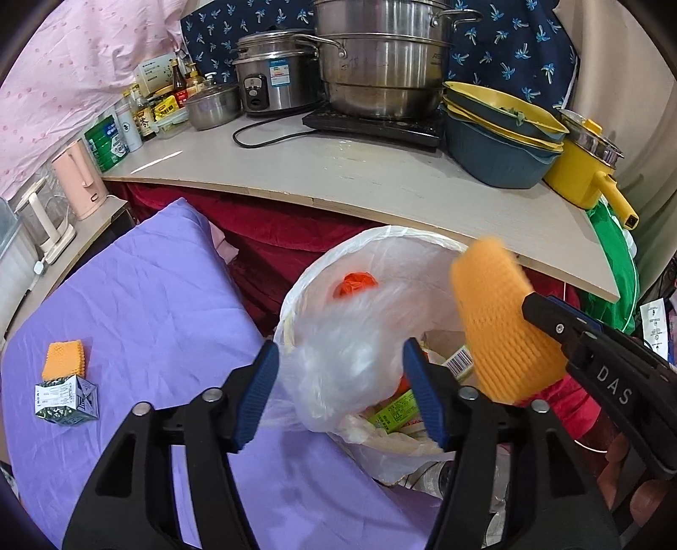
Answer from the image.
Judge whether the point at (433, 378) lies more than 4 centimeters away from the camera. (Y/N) Y
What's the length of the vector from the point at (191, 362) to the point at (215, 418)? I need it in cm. 21.1 centimeters
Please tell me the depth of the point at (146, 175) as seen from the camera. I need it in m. 0.469 meters
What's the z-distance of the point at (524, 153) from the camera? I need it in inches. 11.0 inches
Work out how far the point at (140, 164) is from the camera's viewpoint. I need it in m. 0.532 meters
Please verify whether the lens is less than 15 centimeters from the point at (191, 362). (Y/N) N
